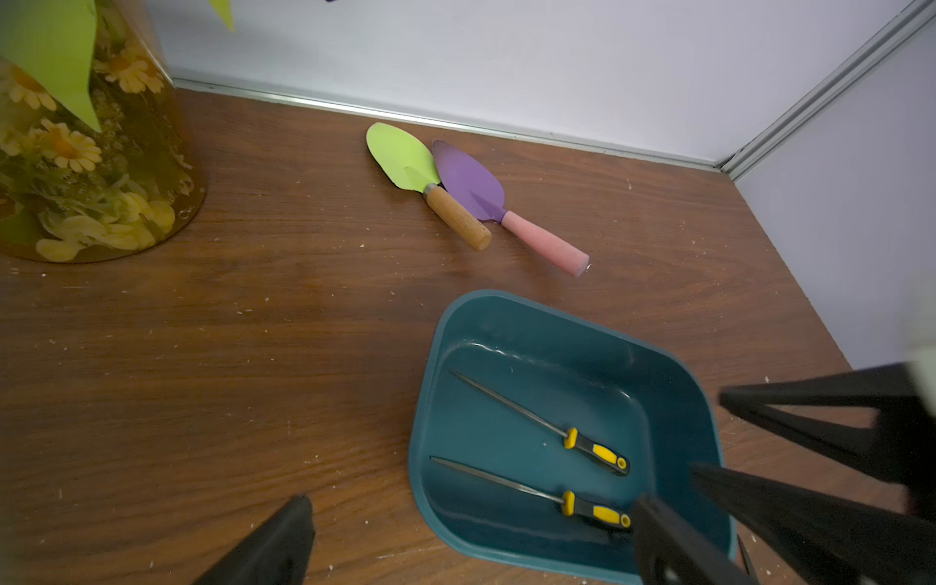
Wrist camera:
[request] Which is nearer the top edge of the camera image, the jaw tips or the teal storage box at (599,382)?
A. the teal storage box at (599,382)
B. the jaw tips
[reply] A
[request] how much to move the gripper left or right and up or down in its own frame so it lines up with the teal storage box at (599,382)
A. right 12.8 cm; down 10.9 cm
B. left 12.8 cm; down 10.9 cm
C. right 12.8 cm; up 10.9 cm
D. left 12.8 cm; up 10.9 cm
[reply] A
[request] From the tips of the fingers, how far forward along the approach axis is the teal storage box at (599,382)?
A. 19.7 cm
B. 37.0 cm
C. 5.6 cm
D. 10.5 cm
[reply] A
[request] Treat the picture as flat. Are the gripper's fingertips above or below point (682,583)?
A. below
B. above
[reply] B
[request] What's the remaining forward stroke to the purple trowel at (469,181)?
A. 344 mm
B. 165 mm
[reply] A
